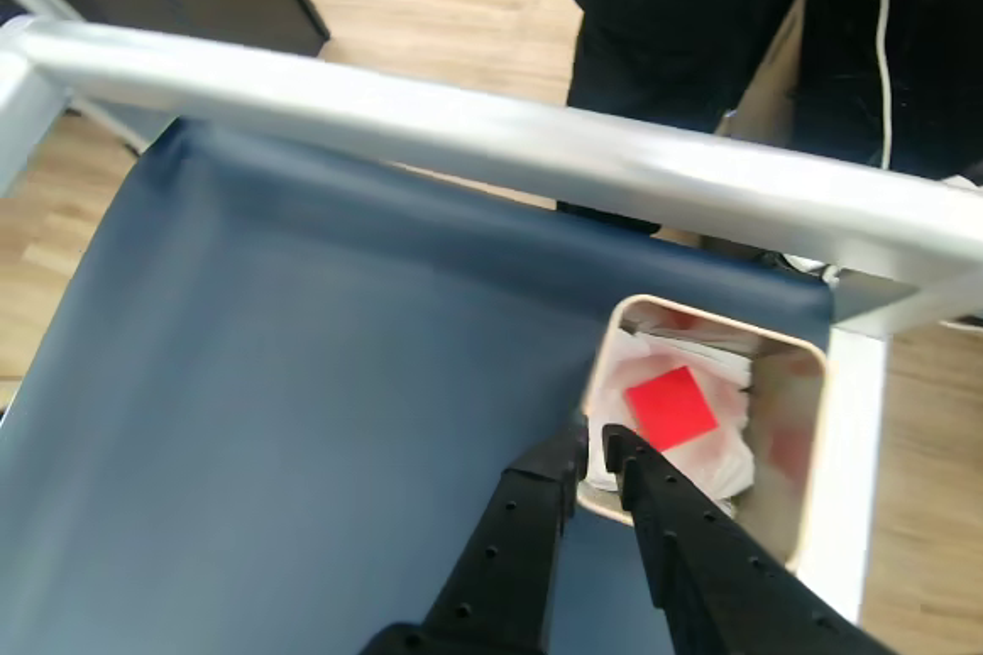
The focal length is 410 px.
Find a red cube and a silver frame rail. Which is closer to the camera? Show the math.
Red cube: at (670, 405), depth ≈ 18.8 cm
Silver frame rail: at (510, 136), depth ≈ 16.1 cm
Depths: 16.1 < 18.8
Answer: silver frame rail
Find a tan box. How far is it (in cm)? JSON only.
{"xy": [811, 459], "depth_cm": 13.5}
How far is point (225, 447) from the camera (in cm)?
23.1
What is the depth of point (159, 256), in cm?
26.6
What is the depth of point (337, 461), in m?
0.224
